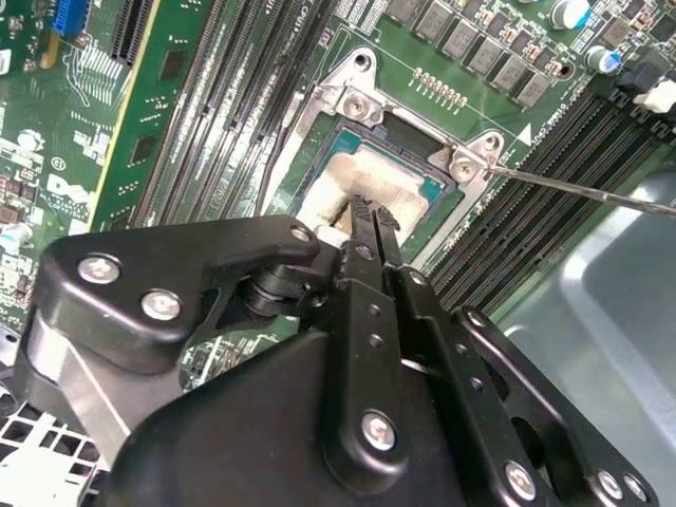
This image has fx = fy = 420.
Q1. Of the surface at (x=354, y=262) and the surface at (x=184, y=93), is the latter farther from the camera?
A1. Yes

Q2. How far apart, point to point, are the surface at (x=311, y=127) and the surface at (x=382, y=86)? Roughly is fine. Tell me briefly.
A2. Best guess: 3 cm.

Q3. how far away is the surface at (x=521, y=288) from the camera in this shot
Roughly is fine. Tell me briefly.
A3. 19 cm or so.

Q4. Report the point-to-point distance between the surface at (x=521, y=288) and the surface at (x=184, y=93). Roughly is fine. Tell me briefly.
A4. Roughly 16 cm in a straight line.

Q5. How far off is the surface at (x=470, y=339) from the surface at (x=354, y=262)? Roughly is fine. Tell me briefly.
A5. Best guess: 4 cm.

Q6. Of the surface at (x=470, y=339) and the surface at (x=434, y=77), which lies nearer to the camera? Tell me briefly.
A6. Closer: the surface at (x=470, y=339)

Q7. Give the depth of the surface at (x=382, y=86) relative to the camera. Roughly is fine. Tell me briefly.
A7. Depth: 14 cm.

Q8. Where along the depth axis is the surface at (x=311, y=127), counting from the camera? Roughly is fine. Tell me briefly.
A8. It's roughly 15 cm from the lens.

